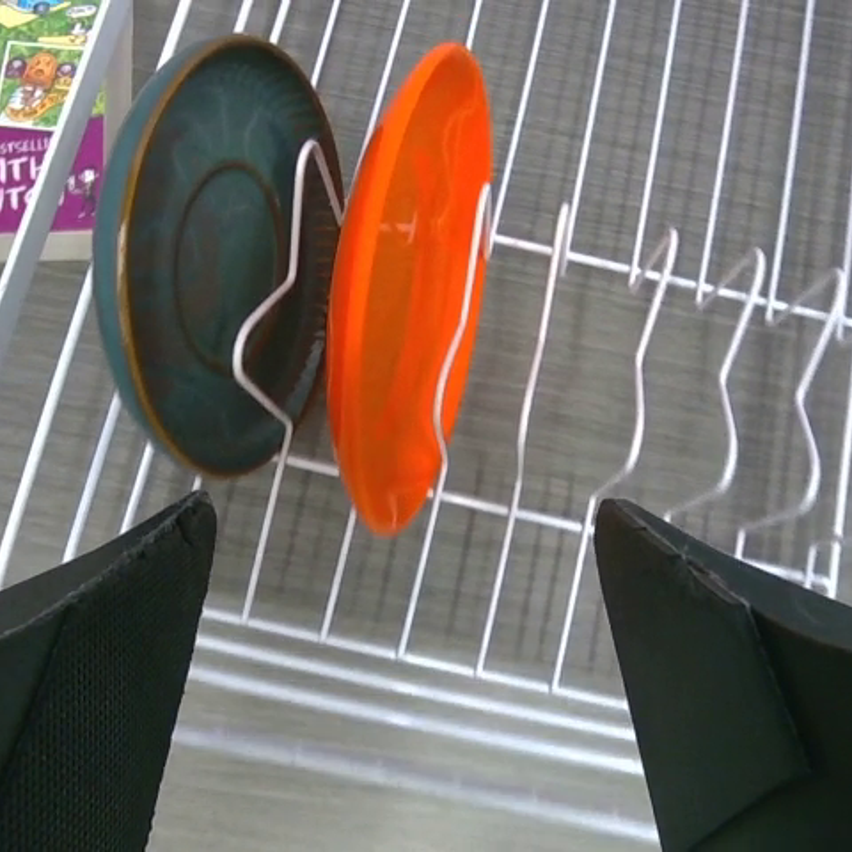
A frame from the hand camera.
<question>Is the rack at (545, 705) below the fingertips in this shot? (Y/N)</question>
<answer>Y</answer>
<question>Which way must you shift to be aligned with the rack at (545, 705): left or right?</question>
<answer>right</answer>
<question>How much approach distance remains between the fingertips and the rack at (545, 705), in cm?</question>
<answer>1.1 cm</answer>
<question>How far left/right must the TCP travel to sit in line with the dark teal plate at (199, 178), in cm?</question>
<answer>left by 6.2 cm</answer>
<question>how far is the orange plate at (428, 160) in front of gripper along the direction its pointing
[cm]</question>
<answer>11.1 cm</answer>
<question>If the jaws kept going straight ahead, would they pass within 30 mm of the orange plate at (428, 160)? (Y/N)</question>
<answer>Y</answer>
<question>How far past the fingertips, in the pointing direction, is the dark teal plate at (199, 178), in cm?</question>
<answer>10.5 cm</answer>
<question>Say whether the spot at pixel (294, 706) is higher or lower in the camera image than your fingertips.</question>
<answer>lower</answer>
